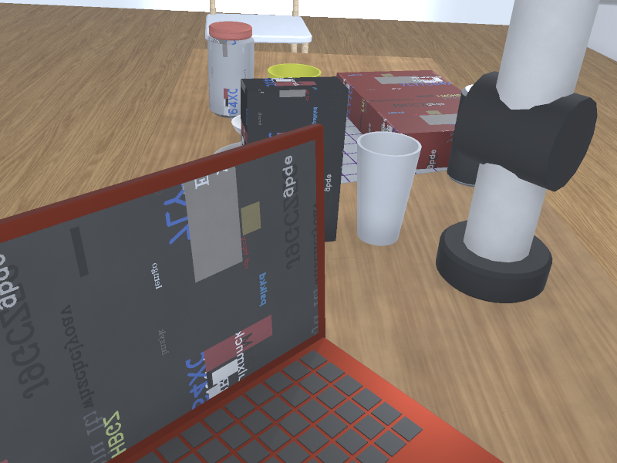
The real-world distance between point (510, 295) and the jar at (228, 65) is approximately 23 inches.
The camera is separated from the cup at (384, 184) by 25 inches.
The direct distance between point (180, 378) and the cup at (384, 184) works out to 12 inches.
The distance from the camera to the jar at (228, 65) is 37 inches.
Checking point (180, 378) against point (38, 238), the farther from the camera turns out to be point (180, 378).
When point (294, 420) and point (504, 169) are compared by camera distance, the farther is point (504, 169).
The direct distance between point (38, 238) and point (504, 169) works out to 16 inches.
